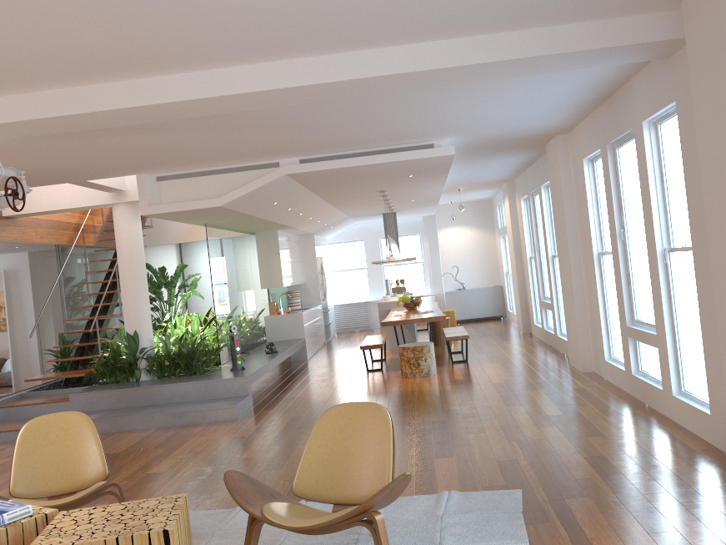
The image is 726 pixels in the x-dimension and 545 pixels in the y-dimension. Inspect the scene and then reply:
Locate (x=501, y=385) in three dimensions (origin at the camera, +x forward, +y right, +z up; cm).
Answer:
(815, 153, -124)

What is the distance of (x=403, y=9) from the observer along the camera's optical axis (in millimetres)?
3965

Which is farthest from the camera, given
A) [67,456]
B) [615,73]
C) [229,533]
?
[615,73]

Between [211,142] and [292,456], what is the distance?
9.28ft

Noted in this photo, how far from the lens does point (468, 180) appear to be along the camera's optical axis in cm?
1221

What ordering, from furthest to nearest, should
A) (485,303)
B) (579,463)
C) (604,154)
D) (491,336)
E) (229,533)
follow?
(485,303)
(491,336)
(604,154)
(579,463)
(229,533)

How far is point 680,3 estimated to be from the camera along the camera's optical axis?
4.36m

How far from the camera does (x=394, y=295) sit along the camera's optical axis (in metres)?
14.9

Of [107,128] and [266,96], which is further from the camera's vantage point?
[107,128]

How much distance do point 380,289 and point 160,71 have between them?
13319 mm

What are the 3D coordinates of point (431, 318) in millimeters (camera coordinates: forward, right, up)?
(9869, 913, -611)

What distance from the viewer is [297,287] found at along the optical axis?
50.0 ft

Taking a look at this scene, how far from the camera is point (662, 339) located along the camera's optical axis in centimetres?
580

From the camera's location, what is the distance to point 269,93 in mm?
4778

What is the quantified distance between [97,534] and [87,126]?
315 cm

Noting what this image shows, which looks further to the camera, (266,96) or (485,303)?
(485,303)

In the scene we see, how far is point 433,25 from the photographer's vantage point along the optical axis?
4.29 metres

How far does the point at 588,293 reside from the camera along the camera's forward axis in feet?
26.8

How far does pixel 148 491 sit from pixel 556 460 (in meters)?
2.91

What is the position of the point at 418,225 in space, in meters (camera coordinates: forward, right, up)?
(17.63, 1.34, 1.12)

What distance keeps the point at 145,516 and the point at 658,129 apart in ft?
15.0

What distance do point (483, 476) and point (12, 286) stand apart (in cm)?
1034

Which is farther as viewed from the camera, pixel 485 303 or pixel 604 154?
pixel 485 303
